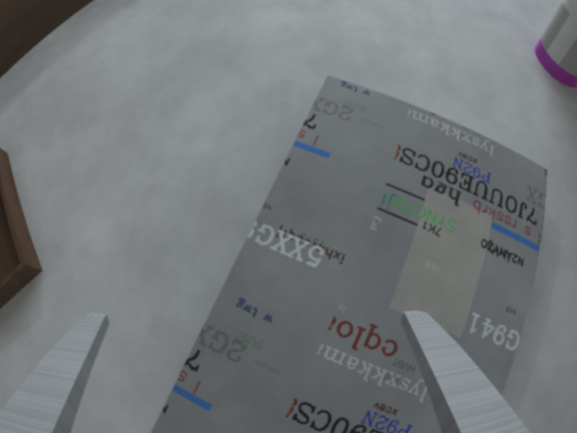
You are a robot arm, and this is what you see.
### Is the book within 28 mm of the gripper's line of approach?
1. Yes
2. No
2.

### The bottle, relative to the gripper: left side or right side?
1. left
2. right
2.

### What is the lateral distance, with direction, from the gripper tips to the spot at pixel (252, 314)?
1 mm left

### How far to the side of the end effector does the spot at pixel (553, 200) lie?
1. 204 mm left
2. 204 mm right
2.

